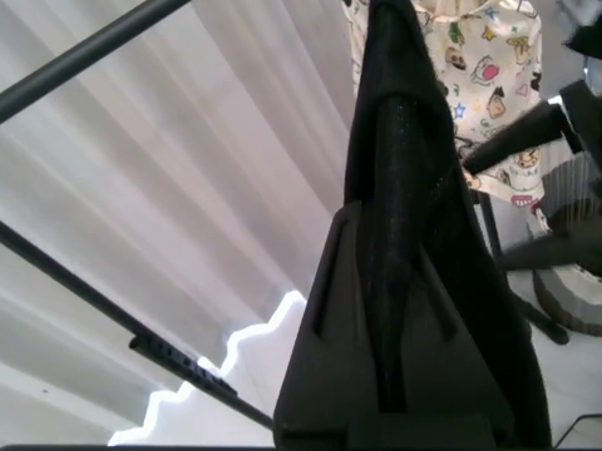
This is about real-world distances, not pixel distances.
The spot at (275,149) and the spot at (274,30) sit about 0.351 m from each other.
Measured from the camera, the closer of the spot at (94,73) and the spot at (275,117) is the spot at (94,73).
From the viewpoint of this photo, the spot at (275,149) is 1.327 m away.
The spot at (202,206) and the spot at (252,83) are 0.412 m apart.
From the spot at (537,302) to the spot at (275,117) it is 0.974 m.
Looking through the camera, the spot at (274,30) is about 1.145 m away.
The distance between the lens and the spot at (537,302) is 1.162 m.
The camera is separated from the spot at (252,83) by 1.195 m.
